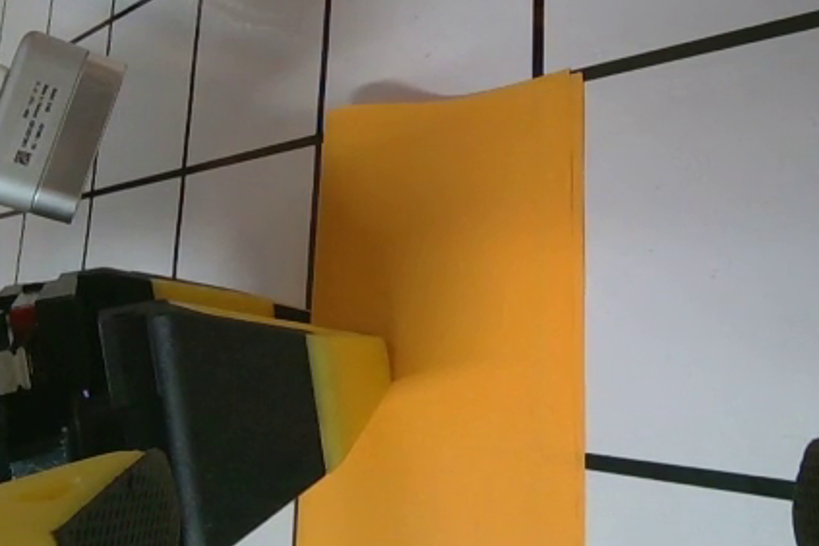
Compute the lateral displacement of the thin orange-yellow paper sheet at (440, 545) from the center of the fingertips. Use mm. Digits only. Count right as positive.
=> -10
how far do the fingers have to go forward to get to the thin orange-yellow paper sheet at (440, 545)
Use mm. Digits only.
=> 82
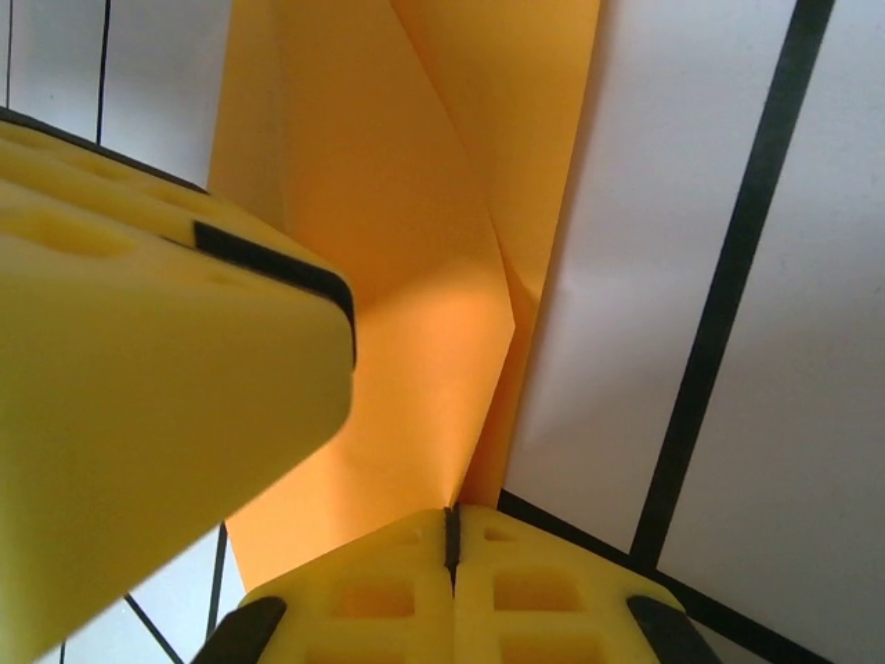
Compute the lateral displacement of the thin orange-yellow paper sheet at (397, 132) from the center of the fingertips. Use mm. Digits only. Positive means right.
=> -10
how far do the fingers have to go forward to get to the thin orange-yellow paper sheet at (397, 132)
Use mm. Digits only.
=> 34
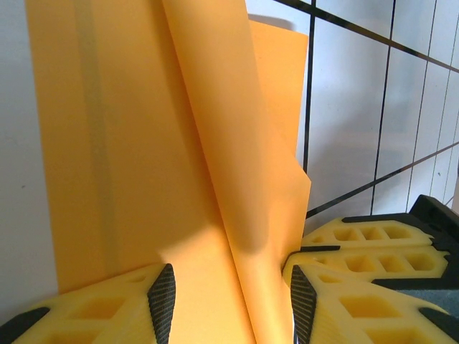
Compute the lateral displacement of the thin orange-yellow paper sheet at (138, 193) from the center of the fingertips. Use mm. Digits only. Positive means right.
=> -28
